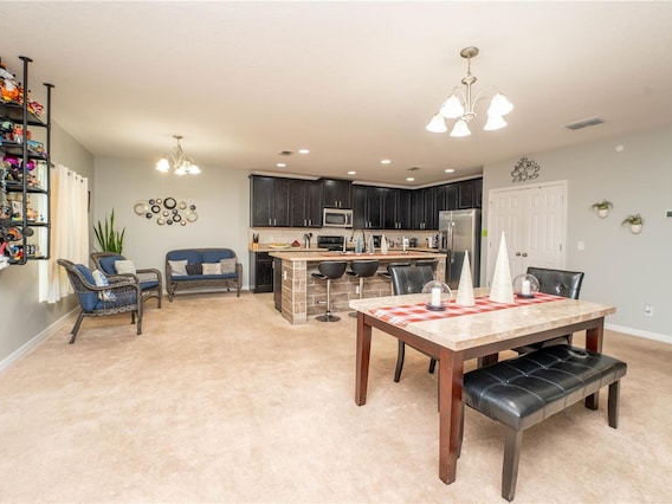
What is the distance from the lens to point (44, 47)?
2.45 m

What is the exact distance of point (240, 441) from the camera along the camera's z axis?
1.98m

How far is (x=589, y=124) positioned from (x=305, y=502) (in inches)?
175

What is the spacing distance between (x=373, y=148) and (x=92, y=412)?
424cm

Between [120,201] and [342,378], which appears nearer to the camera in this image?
[342,378]

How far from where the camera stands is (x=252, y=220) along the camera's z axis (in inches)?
271

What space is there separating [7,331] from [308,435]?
9.57 feet

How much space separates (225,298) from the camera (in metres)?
6.11

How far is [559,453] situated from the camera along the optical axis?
6.02ft

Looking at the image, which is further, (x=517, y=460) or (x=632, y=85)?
(x=632, y=85)

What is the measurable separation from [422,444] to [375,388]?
72 centimetres

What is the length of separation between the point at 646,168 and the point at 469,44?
3306mm

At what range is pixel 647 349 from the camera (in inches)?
138

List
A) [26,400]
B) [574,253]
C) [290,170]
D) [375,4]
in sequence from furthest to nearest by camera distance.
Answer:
[290,170] > [574,253] > [26,400] > [375,4]

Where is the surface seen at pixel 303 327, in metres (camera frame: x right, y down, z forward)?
(-0.41, 0.96, 4.33)

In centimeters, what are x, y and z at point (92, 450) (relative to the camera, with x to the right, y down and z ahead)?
(-134, 109, 191)

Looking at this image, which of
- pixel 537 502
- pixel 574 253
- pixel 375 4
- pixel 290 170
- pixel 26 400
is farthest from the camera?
pixel 290 170

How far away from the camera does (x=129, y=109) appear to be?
11.7ft

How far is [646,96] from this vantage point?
293 centimetres

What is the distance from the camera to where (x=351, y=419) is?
2.20m

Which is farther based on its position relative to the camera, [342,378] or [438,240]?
[438,240]

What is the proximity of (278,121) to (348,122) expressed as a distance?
78cm

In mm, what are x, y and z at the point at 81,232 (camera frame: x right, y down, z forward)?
(-3196, -244, 4357)
